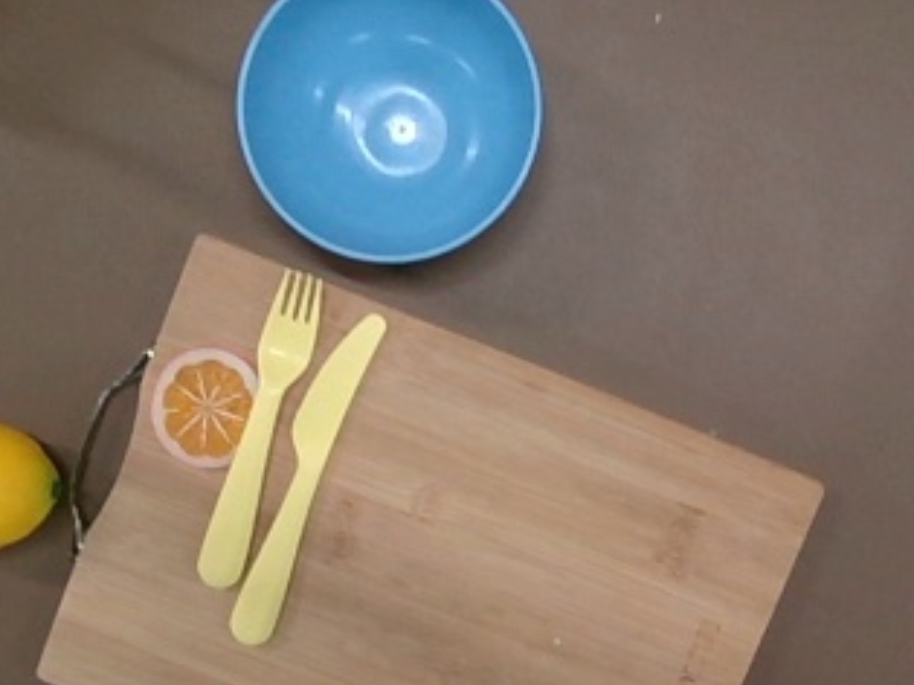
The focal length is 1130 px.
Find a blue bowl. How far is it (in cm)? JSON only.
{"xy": [387, 97], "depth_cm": 53.1}
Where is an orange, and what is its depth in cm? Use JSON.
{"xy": [207, 387], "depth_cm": 54.3}
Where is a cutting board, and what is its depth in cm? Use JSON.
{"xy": [541, 576], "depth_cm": 55.2}
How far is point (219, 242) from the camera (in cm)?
54.0
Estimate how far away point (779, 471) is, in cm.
54.8
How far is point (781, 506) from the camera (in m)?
0.55
